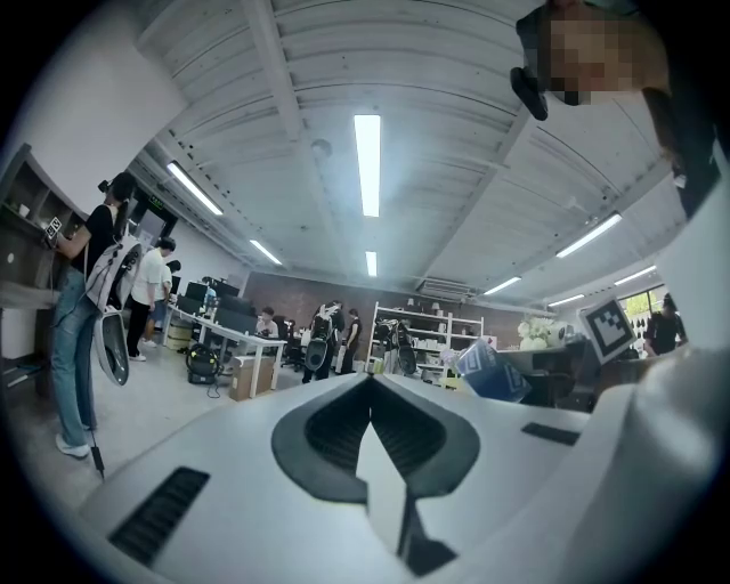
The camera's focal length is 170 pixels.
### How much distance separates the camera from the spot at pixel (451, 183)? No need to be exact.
1.8 m

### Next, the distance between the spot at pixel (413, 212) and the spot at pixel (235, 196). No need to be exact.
3.0 m

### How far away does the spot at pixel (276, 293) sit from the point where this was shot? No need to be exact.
4.8 m

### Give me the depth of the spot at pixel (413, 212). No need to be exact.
2.4 m

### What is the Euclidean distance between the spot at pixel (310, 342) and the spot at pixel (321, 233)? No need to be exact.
2.1 m

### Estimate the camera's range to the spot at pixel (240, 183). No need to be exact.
2.1 m

